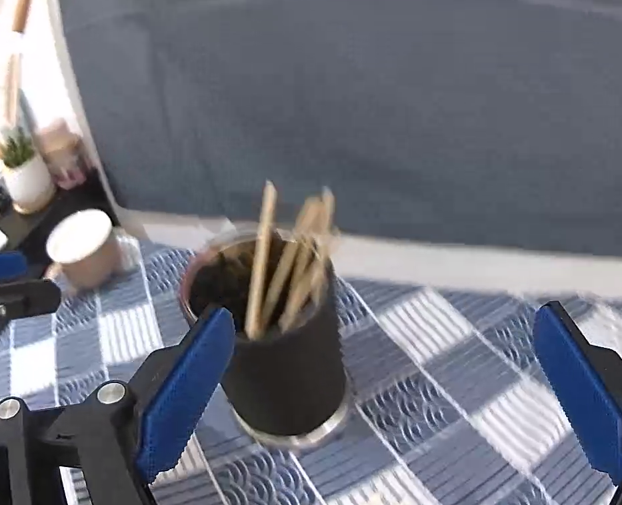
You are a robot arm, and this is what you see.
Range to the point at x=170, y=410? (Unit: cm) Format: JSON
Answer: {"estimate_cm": 8.1}
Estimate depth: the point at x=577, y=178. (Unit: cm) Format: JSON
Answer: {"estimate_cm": 37.3}
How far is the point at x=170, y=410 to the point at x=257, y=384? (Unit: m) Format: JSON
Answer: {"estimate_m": 0.199}
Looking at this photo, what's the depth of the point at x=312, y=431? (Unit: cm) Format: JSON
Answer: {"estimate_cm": 33.7}
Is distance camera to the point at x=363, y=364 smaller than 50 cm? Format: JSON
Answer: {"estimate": true}
